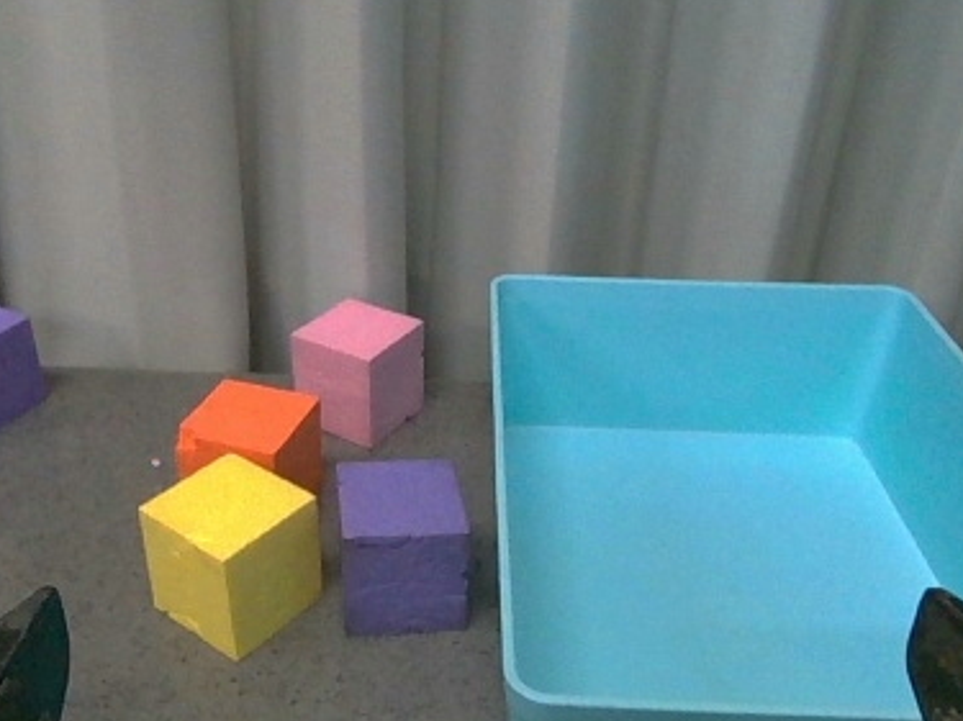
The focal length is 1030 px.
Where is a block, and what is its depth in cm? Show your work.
Position in the image: (232, 540)
Endpoints: (179, 482), (289, 619)
Apparent size = sqrt((289 - 179)**2 + (619 - 482)**2) = 176 px
True size ~ 8.2 cm
Distance = focal length * true size / apparent size = 1030 * 8.2 / 176 = 48.0 cm
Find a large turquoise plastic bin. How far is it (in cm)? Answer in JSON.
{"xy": [746, 470], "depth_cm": 59.8}
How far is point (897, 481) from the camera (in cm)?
56.5
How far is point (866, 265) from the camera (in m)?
0.697
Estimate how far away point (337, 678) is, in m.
0.461
